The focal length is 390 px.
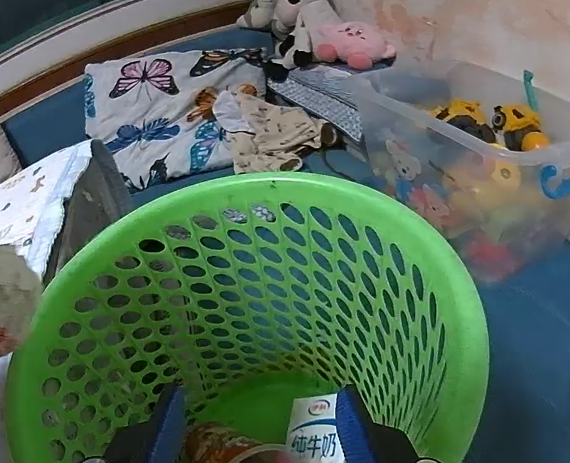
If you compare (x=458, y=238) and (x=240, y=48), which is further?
(x=240, y=48)

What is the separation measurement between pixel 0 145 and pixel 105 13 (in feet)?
3.22

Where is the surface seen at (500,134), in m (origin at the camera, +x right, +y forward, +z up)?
(0.370, 0.581, 0.180)

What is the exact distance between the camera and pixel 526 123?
545 mm

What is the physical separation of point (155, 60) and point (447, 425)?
1252mm

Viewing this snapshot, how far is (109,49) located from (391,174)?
4.147 ft

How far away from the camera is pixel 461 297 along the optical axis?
17.8 cm

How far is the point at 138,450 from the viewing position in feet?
0.25

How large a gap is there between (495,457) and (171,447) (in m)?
0.42

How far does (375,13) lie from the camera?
977 mm

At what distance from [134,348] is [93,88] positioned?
1.09m

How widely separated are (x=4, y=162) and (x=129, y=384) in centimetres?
115.5

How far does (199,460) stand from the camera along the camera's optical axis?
0.27 meters

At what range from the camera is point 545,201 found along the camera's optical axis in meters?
0.48

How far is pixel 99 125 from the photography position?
1.09 metres

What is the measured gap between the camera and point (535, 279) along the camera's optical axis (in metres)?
0.54

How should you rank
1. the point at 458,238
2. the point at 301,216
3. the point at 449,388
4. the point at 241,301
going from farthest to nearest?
the point at 458,238 > the point at 241,301 > the point at 301,216 > the point at 449,388

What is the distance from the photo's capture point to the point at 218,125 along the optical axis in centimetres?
107.6

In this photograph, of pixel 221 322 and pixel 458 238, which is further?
pixel 458 238

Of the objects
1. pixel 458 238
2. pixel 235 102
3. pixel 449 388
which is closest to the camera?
pixel 449 388

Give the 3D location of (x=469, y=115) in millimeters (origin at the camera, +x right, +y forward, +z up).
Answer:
(282, 530, 186)

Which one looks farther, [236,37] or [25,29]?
[25,29]

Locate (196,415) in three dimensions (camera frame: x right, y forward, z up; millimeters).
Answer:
(-91, 360, -188)
